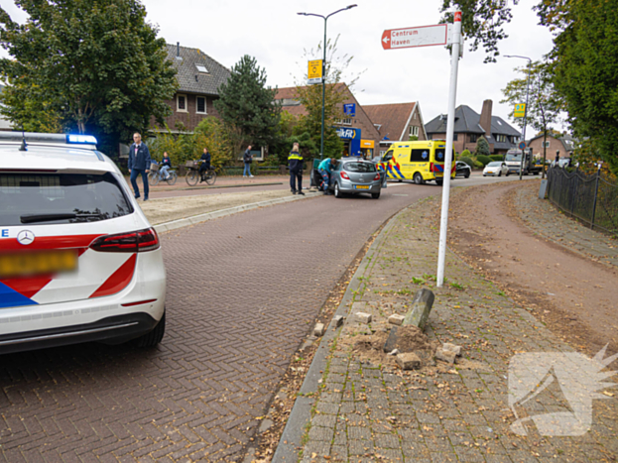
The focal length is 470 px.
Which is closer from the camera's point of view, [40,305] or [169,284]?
[40,305]

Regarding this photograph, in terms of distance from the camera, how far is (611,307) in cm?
539

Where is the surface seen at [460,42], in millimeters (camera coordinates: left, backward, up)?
(-1705, -5216, 2127)

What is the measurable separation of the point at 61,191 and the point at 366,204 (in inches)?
546

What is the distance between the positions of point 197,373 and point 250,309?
1.51 metres

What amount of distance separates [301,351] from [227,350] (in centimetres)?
62

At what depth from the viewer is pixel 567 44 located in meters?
13.7

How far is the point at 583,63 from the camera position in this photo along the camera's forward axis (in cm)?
1145

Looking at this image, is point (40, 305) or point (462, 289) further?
point (462, 289)

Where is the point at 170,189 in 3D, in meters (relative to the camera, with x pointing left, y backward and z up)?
(5.88, -19.86, 1.76)

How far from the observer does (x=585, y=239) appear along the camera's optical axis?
33.1 ft

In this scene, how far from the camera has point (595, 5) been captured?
455 inches

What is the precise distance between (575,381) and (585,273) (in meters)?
4.46

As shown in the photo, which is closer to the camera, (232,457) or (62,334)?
(232,457)

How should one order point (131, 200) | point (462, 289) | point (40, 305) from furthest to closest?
point (462, 289) → point (131, 200) → point (40, 305)

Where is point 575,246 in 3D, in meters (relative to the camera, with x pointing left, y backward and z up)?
(-5.40, -9.36, -0.30)

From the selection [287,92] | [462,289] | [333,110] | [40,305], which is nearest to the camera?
[40,305]

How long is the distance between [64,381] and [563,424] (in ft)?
10.9

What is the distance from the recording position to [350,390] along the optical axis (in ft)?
10.4

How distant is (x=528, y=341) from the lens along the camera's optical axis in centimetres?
408

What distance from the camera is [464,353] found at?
377 cm

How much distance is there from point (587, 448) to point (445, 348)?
126cm

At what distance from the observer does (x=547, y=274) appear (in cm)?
702
